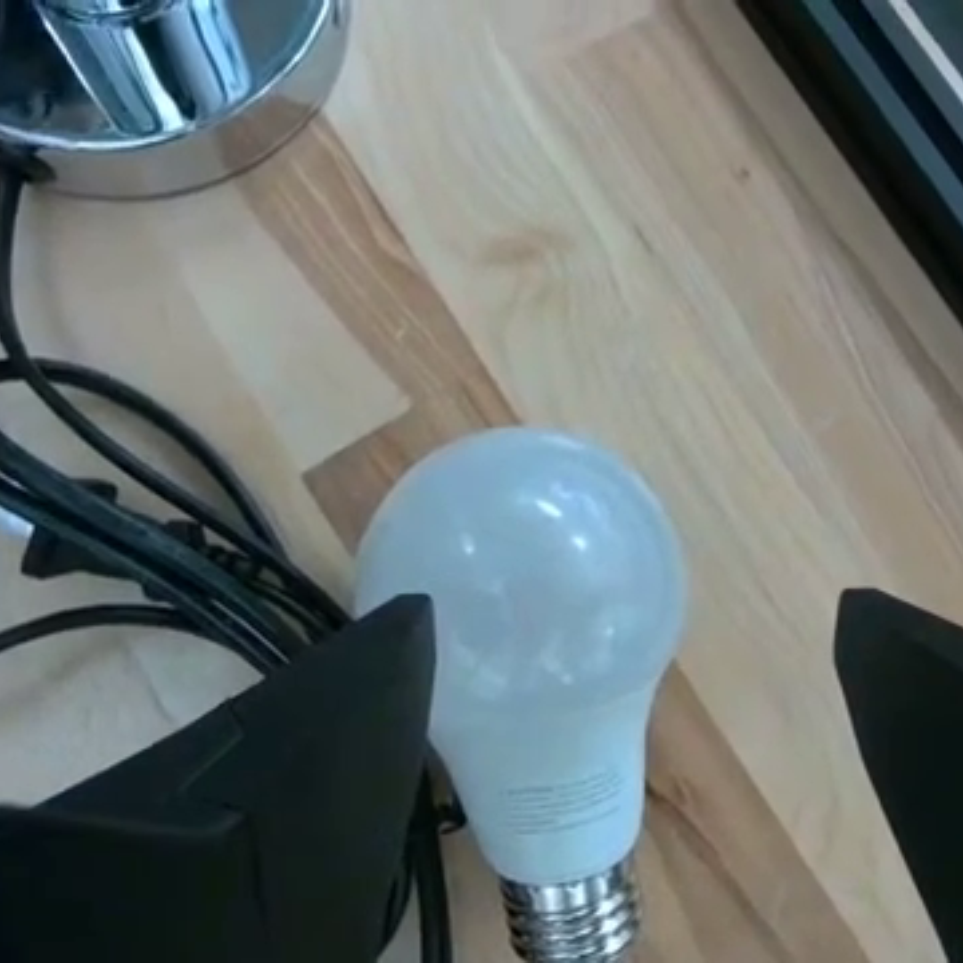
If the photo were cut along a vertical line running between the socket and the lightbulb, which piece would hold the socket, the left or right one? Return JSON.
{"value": "left"}
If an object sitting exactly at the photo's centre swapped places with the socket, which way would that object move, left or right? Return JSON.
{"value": "left"}
